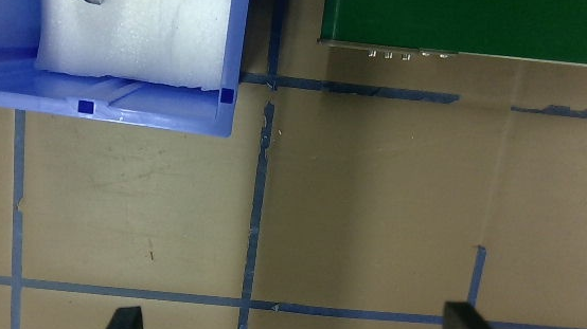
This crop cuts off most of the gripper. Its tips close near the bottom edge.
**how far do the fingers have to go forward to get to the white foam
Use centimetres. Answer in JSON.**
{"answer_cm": 28.7}

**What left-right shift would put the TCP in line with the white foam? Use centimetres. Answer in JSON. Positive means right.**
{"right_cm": -9.7}

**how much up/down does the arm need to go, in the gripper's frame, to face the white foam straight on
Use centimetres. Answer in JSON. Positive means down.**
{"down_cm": -12.3}

